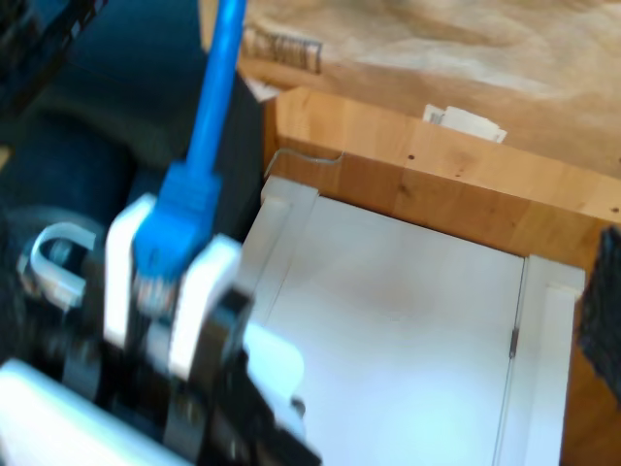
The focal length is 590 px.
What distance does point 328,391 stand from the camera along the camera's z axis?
181.9 cm

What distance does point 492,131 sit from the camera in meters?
0.56

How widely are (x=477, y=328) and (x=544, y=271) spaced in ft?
1.25

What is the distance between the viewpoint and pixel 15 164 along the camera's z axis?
3.595 ft

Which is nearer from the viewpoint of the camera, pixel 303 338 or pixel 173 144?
pixel 173 144

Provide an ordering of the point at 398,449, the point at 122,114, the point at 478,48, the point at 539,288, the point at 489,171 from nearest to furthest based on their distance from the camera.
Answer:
1. the point at 478,48
2. the point at 489,171
3. the point at 122,114
4. the point at 398,449
5. the point at 539,288

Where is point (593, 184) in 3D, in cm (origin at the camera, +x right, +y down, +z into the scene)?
(32.4, -5.4, 69.9)

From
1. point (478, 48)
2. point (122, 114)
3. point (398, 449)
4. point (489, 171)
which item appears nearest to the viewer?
point (478, 48)

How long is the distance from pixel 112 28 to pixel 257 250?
39.30 inches

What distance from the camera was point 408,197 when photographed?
2.18m

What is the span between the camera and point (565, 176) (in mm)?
703

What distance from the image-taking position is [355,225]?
7.344ft

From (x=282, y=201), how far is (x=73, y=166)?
1.19m

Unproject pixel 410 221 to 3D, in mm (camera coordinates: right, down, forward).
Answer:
(361, -35, 2287)

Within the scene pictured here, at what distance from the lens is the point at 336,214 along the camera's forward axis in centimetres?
226.4

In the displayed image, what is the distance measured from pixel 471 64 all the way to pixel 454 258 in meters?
1.74

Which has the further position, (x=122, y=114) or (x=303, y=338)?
(x=303, y=338)

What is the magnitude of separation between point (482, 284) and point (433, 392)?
479 mm

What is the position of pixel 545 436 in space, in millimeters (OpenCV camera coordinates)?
(695, 626, 1815)

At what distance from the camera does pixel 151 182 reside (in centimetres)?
126.0

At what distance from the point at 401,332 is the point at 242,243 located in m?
0.64

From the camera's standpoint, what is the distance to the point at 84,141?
116.3cm

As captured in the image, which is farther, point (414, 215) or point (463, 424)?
point (414, 215)
